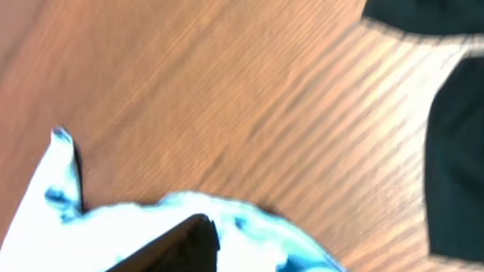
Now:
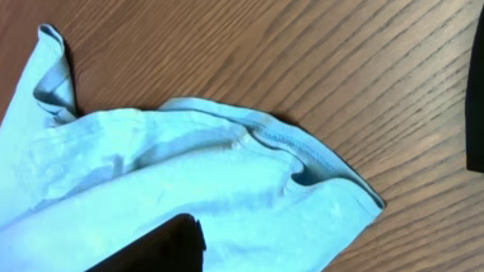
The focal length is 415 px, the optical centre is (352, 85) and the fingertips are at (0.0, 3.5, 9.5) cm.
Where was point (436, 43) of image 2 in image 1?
[395, 141]
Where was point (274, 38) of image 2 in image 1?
[257, 138]
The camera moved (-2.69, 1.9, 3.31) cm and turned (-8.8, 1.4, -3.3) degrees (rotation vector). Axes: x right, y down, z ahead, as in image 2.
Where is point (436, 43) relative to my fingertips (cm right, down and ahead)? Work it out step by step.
In image 1: (395, 141)
Lens distortion: small
Corrected for the turn = (395, 141) rotated by (8.8, -1.4, 3.3) degrees = (383, 79)
Disparity in x = 383 - 436 = -53 px
Pixels from centre = 383 - 352 = 31 px
Depth = (focal length × move right - pixels from centre × move ahead) / disparity = (415 × (-2.69) - 31 × 3.31) / (-53) = (-1116.35 - 102.61) / (-53) = -1218.96 / (-53) = 23.0 cm
Right of the camera = (x - centre x) × depth / focal length = (436 - 352) × 23.0 / 415 = 4.7 cm
Down from the camera = (y - centre y) × depth / focal length = (43 - 85) × 23.0 / 415 = -2.3 cm
Offset = (right, down, depth) - fingertips = (4.7, -2.3, 23.0) - (0.0, 3.5, 9.5) = (4.7, -5.8, 13.5) cm
Would the fingertips close on that exact spot? no
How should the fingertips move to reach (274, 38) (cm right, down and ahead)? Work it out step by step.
In image 1: (257, 138)
Lens distortion: small
Corrected for the turn = (257, 138) rotated by (8.8, -1.4, 3.3) degrees = (246, 68)
Disparity in y = 68 - 38 = 30 px
Pixels from centre = 68 - 85 = -17 px
Depth = (focal length × move down - pixels from centre × move ahead) / disparity = (415 × 1.9 - (-17) × 3.31) / 30 = (788.5 - (-56.27)) / 30 = 844.77 / 30 = 28.2 cm
Right of the camera = (x - centre x) × depth / focal length = (274 - 352) × 28.2 / 415 = -5.3 cm
Down from the camera = (y - centre y) × depth / focal length = (38 - 85) × 28.2 / 415 = -3.2 cm
Offset = (right, down, depth) - fingertips = (-5.3, -3.2, 28.2) - (0.0, 3.5, 9.5) = (-5.3, -6.7, 18.7) cm
Would the fingertips close on that exact spot? no
